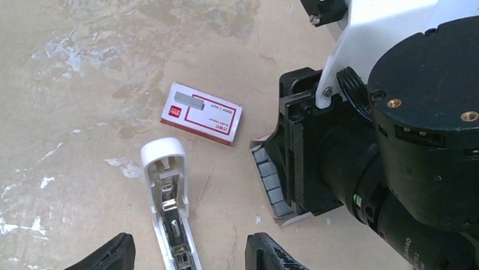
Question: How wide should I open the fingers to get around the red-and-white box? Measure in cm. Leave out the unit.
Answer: 4

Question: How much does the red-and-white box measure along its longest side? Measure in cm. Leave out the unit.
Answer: 7

